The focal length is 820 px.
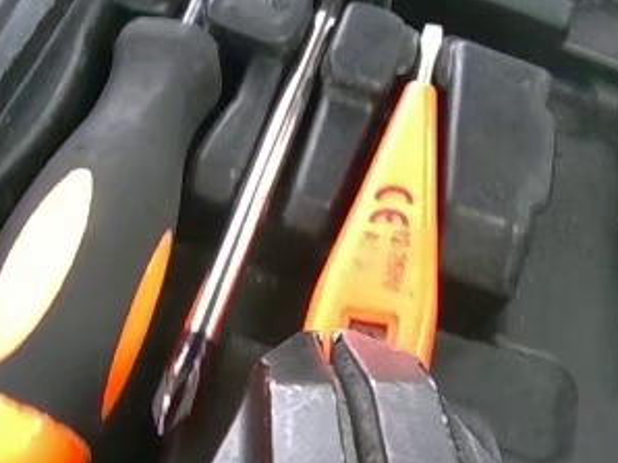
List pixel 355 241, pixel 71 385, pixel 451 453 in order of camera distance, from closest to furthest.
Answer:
pixel 451 453 < pixel 71 385 < pixel 355 241

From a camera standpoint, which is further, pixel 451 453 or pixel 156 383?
pixel 156 383

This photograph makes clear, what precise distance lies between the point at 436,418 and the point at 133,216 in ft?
0.200

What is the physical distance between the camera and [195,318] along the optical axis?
11.5cm

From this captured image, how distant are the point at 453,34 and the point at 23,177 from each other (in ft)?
0.331

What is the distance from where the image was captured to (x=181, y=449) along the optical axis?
0.108m

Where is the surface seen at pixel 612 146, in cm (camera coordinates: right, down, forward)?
(6.4, -1.8, 17.9)

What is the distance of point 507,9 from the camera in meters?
0.180

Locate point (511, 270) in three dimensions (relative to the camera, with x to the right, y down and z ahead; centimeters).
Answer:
(3.3, 0.7, 13.6)

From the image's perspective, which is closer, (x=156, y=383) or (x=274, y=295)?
(x=156, y=383)

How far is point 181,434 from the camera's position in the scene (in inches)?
4.28

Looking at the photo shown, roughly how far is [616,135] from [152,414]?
0.121 meters

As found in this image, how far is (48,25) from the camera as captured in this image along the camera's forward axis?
13.3cm

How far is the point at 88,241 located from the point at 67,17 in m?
0.049

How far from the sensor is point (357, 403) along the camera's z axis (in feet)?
0.243

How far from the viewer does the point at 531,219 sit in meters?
0.138

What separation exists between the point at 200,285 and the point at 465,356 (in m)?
0.048

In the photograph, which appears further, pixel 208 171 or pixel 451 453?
pixel 208 171

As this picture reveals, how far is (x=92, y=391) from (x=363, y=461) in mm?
47

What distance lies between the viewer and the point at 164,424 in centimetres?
10.7

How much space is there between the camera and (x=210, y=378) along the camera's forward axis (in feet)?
0.377

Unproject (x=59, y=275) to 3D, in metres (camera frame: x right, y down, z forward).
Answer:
(-0.033, 0.006, 0.105)

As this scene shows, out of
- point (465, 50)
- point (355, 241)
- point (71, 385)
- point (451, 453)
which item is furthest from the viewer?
point (465, 50)
